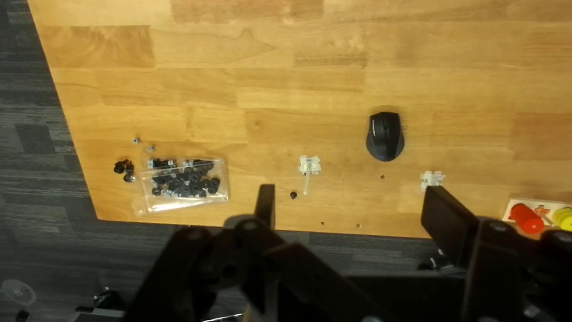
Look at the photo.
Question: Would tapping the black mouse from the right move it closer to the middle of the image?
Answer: yes

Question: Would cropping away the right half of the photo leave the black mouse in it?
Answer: no

